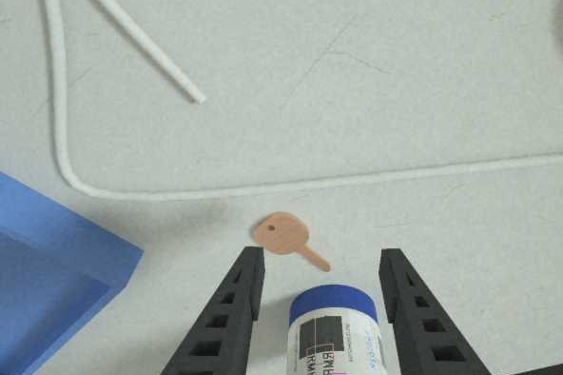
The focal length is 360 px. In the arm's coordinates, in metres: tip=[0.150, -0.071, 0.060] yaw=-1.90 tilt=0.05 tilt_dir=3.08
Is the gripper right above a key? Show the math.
Key: at (287, 237)
Going straight down, the gripper lands at: (318, 166)
Error right in the picture ≈ -0.015 m
Error up in the picture ≈ -0.042 m
Picture right, in the arm's axes = (cos(yaw), sin(yaw)) = (cos(-1.90), sin(-1.90)) = (-0.323, -0.946)
Picture up, in the arm's axes = (-sin(yaw), cos(yaw)) = (0.946, -0.323)
Move = error right × picture right + error up × picture up = -0.015 × (-0.323, -0.946) + (-0.042) × (0.946, -0.323) = (-0.035, 0.028) m
New position = tip + move = (0.150, -0.071) + (-0.035, 0.028) = (0.115, -0.043) m
Length of the move = √((-0.035)² + 0.028²) = 0.045 m
Lined up (within 0.02 m)? 0.045 ≥ 0.02, so no
